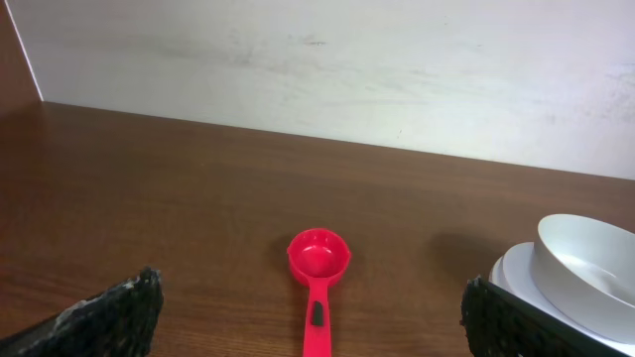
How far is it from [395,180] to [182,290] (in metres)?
0.348

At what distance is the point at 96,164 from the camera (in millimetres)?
451

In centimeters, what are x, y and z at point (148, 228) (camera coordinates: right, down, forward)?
(-18.6, 5.4, 35.2)

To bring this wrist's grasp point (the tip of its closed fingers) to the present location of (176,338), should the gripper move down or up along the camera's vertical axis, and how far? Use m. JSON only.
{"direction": "down", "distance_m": 0.091}

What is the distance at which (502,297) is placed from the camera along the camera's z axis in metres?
0.082

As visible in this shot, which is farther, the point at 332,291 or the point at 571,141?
the point at 571,141

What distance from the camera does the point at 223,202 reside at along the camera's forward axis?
0.410 meters

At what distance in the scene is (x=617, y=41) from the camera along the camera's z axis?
0.520 metres

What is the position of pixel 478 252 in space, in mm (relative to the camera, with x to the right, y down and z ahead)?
(193, 88, 385)

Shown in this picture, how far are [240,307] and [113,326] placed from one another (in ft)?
0.731

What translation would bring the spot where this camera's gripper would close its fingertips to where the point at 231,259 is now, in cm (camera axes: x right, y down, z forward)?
(-8.7, 4.8, 23.4)

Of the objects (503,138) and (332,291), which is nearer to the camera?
(332,291)

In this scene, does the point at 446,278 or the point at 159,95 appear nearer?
the point at 446,278

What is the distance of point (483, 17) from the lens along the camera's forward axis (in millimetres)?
513

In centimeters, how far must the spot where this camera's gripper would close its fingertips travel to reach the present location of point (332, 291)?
22.7

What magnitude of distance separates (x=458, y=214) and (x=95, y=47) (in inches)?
26.34

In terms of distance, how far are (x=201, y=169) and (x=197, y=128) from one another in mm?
158

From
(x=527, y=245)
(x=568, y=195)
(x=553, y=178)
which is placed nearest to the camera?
(x=527, y=245)

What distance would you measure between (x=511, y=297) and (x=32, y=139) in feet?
2.093

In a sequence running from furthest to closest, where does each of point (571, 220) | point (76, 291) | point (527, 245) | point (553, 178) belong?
point (553, 178), point (527, 245), point (571, 220), point (76, 291)

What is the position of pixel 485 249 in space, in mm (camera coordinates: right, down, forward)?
(205, 86, 392)

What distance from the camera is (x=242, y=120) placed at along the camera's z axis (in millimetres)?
623

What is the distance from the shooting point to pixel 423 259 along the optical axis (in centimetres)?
36.3

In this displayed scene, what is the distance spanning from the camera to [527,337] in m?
0.071

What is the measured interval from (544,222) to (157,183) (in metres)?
0.445

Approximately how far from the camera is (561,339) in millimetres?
63

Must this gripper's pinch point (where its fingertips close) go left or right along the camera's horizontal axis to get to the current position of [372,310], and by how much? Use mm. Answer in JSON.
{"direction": "right", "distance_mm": 51}
